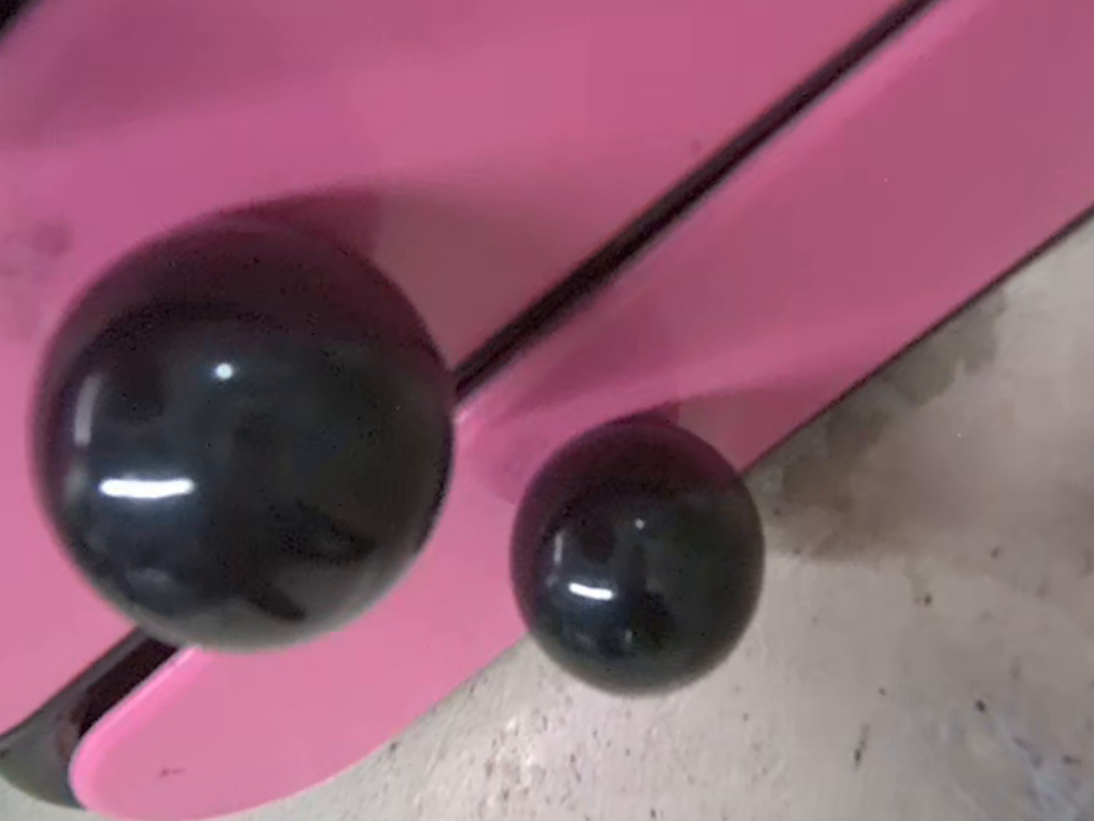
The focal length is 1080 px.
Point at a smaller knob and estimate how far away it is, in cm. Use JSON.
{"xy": [632, 529], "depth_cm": 12.0}
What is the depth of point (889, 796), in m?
0.145
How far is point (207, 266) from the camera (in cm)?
7.7
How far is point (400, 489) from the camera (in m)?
0.081
